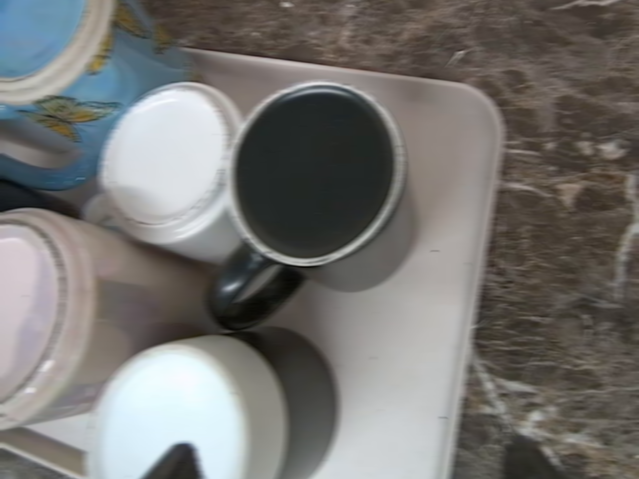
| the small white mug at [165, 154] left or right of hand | Left. |
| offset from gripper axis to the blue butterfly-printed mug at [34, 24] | Left: 15.3 centimeters, up: 6.7 centimeters. |
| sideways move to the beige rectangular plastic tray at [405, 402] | Right: 3.2 centimeters. |
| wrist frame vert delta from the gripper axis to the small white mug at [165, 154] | Up: 1.1 centimeters. |
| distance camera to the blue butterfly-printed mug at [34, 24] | 21.6 centimeters. |
